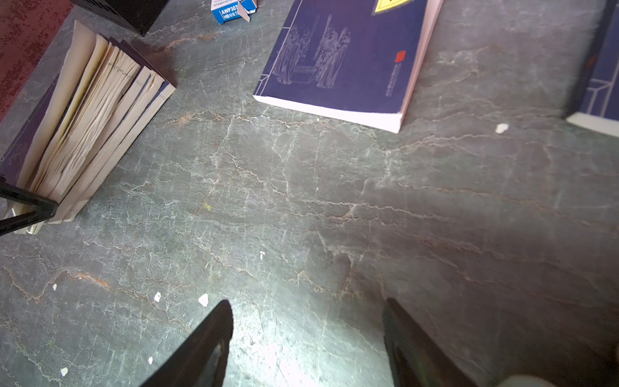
[INFO] claw alignment to the dark blue book at (342, 67): Right 3 centimetres; up 9 centimetres.
[INFO] the dark blue book at (342, 67) forward offset from fingertips along the tool axis: 13 centimetres.
